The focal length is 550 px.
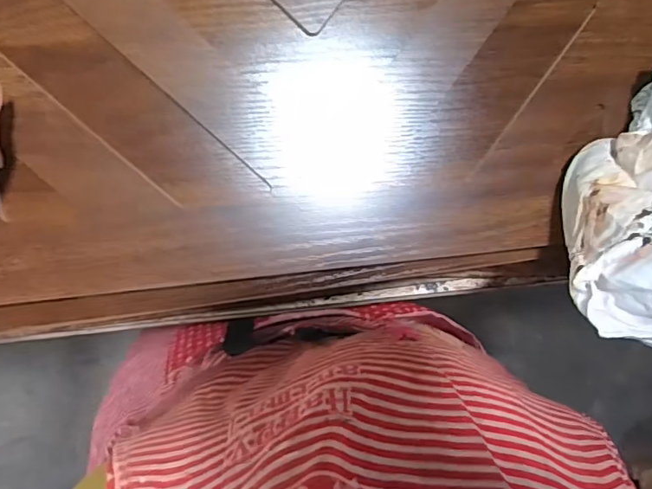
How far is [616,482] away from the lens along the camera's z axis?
0.720 ft

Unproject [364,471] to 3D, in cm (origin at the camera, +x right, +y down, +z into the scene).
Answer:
(1.5, 8.6, 20.5)

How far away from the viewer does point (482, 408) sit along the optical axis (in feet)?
0.781

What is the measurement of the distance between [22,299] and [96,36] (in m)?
0.146

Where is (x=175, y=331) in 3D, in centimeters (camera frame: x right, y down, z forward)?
(-14.1, 8.2, 53.0)

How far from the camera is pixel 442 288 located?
0.437 m

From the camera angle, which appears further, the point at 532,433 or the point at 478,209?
the point at 478,209

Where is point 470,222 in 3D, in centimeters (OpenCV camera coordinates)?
(8.8, -1.3, 32.2)

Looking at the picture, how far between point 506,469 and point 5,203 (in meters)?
0.280

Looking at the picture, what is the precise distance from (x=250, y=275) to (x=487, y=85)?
0.584 ft

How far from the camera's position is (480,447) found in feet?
0.723

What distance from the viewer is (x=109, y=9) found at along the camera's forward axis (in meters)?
0.304

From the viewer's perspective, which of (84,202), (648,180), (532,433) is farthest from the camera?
(84,202)

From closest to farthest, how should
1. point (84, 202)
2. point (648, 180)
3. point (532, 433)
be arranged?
point (532, 433)
point (648, 180)
point (84, 202)

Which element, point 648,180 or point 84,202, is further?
point 84,202

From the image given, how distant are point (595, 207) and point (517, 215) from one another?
5.3 centimetres

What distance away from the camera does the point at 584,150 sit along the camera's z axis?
315mm

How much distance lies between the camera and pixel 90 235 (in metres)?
0.312

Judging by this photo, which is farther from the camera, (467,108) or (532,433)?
(467,108)

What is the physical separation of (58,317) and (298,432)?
0.184 meters

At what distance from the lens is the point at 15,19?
301 mm

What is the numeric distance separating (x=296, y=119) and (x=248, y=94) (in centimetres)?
2.9

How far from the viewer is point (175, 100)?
1.011 ft
